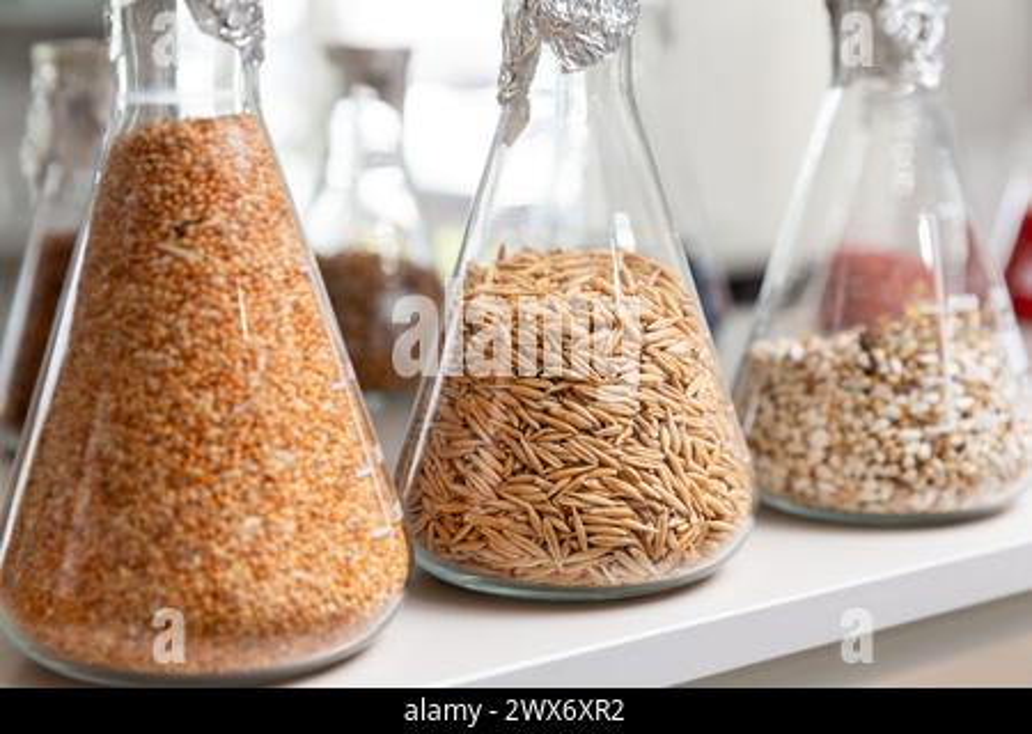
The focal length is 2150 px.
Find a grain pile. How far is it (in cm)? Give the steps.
Position in the image: (583, 434)
Opposite edges: (519, 581), (657, 264)
Size in the image = √((657 - 519)² + (581 - 264)²) = 346 px
True size ≈ 10.2 cm
Depth = focal length × true size / size in the image = 2150 × 10.2 / 346 = 63.4 cm
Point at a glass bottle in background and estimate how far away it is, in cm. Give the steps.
Position in the image: (370, 216)
Opposite edges: (365, 51), (379, 404)
Size in the image = √((379 - 365)² + (404 - 51)²) = 353 px
True size ≈ 14.4 cm
Depth = focal length × true size / size in the image = 2150 × 14.4 / 353 = 87.7 cm
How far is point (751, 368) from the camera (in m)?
0.738
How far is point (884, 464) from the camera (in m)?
0.699
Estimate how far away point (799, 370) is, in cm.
71.7
